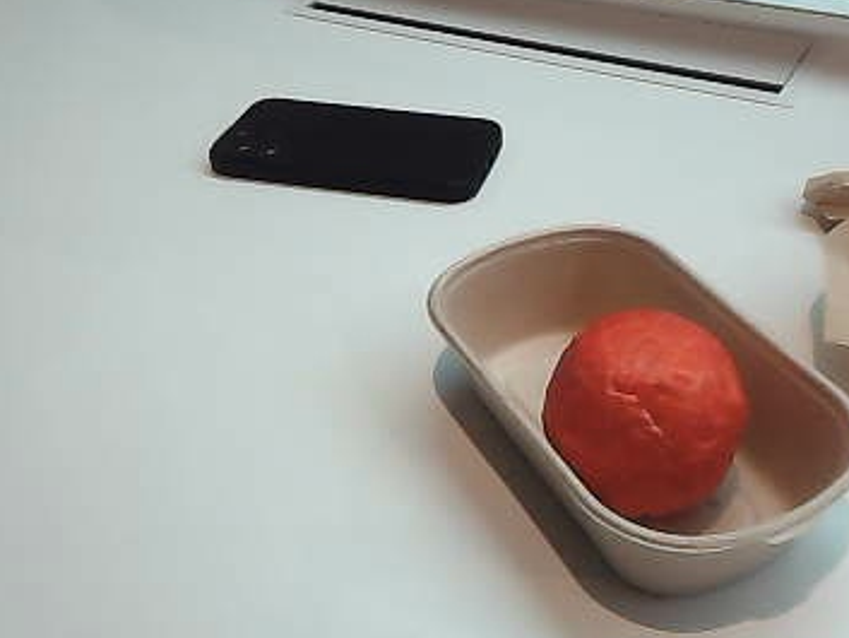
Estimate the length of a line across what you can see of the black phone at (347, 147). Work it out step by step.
Actual size: about 16.9 cm
Edge pixels: (219, 134), (492, 163)
Size in pixels = sqrt((492 - 219)^2 + (163 - 134)^2) = 275 px
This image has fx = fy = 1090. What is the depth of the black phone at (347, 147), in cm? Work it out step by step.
Depth = focal length * actual size / size in pixels = 1090 * 16.9 / 275 = 67.0 cm
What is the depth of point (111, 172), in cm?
65.4
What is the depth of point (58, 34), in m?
0.827
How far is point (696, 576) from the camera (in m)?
0.369
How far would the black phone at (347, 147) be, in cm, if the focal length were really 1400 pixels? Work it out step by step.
Depth = focal length * actual size / size in pixels = 1400 * 16.9 / 275 = 86.0 cm
